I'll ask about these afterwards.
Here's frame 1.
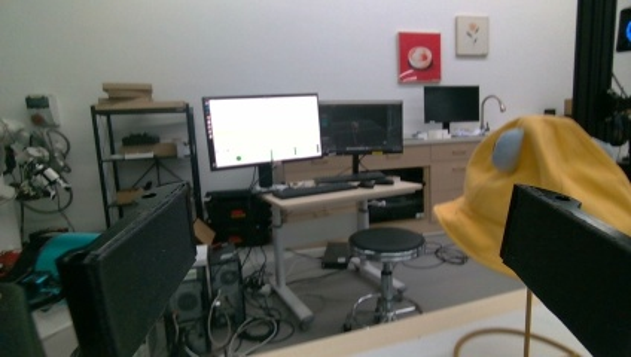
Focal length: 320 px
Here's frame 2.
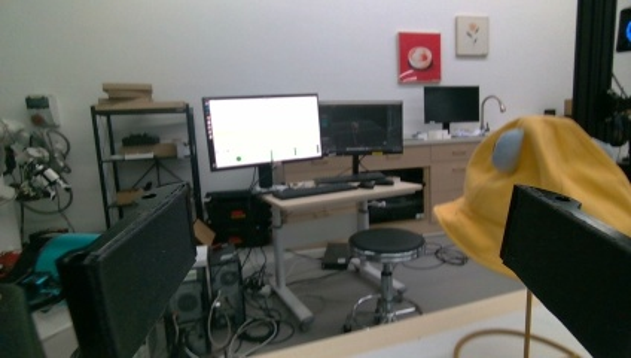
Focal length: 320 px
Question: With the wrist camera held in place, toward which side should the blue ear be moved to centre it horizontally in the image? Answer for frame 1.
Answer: left

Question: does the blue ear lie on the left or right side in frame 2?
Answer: right

